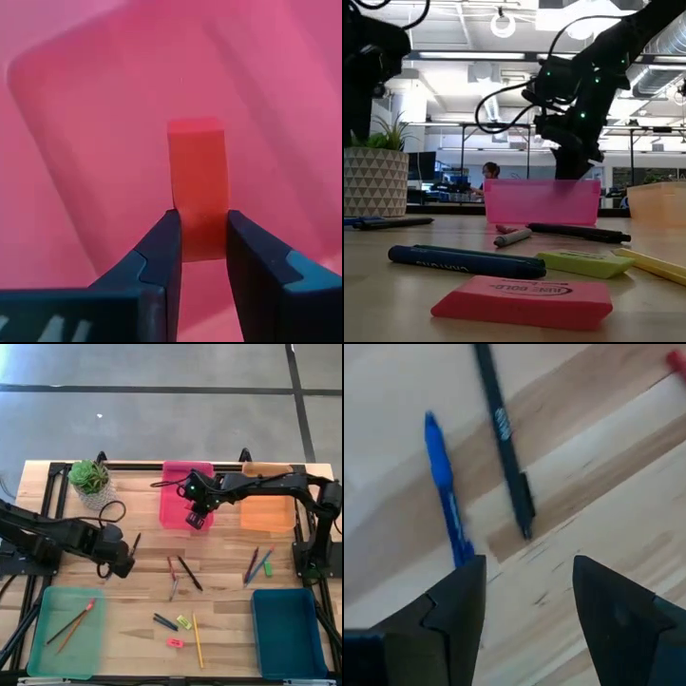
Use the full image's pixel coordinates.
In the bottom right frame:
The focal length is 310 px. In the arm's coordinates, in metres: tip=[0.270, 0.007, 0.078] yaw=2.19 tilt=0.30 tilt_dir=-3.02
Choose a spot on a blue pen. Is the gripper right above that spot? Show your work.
Blue pen: pixel (442, 487)
Spot straight below the gripper: (502, 536)
Error right in the picture ≈ -0.037 m
Error up in the picture ≈ 0.031 m
Picture right, in the arm's axes = (cos(yaw), sin(yaw)) = (cos(2.19), sin(2.19)) = (-0.580, 0.814)
Picture up, in the arm's axes = (-sin(yaw), cos(yaw)) = (-0.814, -0.580)
Move = error right × picture right + error up × picture up = -0.037 × (-0.580, 0.814) + 0.031 × (-0.814, -0.580) = (-0.004, -0.048) m
Goal = tip + move = (0.270, 0.007) + (-0.004, -0.048) = (0.266, -0.041) m
Distance to move = √((-0.004)² + (-0.048)²) = 0.048 m
Lined up (within 0.02 m)? 0.048 ≥ 0.02, so no
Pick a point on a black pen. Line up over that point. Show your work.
Black pen: pixel (505, 449)
Spot straight below the gripper: (502, 536)
Error right in the picture ≈ 0.001 m
Error up in the picture ≈ 0.055 m
Picture right, in the arm's axes = (cos(yaw), sin(yaw)) = (cos(2.19), sin(2.19)) = (-0.580, 0.814)
Picture up, in the arm's axes = (-sin(yaw), cos(yaw)) = (-0.814, -0.580)
Move = error right × picture right + error up × picture up = 0.001 × (-0.580, 0.814) + 0.055 × (-0.814, -0.580) = (-0.045, -0.031) m
Goal = tip + move = (0.270, 0.007) + (-0.045, -0.031) = (0.225, -0.024) m
Distance to move = √((-0.045)² + (-0.031)²) = 0.055 m
Lined up already (within 0.02 m)? 0.055 ≥ 0.02, so no
